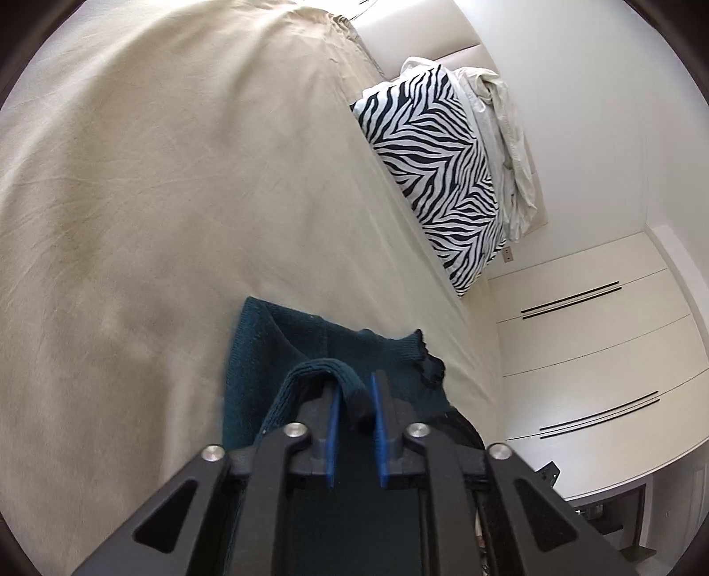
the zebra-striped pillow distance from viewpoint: 21.3 inches
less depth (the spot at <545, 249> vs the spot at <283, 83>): the spot at <283, 83>
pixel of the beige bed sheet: <177, 177>
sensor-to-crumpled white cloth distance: 22.3 inches
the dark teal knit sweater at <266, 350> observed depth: 6.0 inches
